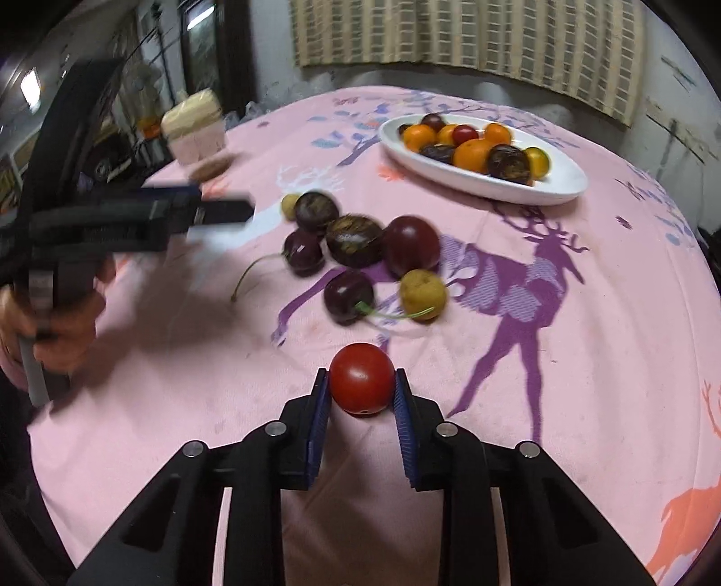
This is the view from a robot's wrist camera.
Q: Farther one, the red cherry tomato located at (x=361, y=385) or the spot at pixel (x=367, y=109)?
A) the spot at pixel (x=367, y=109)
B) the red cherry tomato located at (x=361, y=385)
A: A)
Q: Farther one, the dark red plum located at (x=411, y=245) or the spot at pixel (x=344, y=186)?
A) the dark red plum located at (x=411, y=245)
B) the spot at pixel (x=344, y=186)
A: B)
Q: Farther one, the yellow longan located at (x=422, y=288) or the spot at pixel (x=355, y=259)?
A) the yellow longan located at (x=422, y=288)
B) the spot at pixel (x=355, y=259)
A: B)
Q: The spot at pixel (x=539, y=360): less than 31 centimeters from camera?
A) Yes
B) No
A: A)
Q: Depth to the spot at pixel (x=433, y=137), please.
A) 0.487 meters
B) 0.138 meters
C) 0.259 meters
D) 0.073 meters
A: C)
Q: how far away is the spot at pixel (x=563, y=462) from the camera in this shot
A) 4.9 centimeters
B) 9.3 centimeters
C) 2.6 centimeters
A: B)
